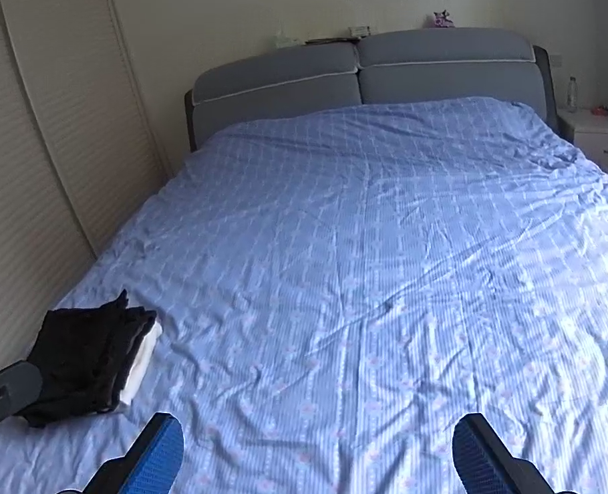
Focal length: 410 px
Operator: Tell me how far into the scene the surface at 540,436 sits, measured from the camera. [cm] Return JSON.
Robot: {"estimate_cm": 45}
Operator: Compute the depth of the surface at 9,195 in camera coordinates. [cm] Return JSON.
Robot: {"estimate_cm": 143}
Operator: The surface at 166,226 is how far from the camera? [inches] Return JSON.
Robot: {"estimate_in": 51}
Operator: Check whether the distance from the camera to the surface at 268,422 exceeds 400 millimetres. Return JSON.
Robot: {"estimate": true}
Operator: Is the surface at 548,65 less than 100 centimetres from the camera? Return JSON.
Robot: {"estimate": false}
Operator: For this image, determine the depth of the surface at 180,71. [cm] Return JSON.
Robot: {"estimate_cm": 227}
